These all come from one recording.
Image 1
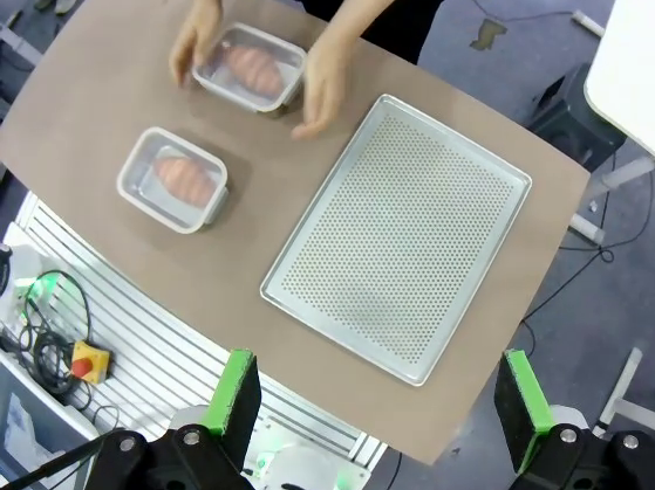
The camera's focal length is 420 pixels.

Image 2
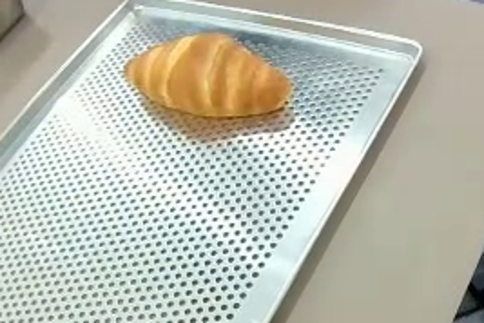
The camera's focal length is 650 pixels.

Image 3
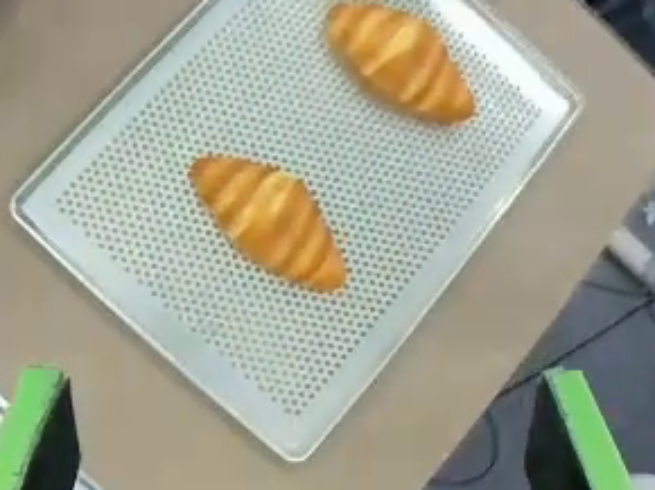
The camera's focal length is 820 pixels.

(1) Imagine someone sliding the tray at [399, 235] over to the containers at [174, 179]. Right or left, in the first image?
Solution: left
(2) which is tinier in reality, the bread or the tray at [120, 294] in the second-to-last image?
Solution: bread
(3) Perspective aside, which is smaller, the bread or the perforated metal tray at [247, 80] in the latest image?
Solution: bread
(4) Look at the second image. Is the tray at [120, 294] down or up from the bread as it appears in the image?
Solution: down
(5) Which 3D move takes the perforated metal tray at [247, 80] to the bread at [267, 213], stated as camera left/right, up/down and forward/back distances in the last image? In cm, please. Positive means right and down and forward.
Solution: (+2.0, +10.5, -6.5)
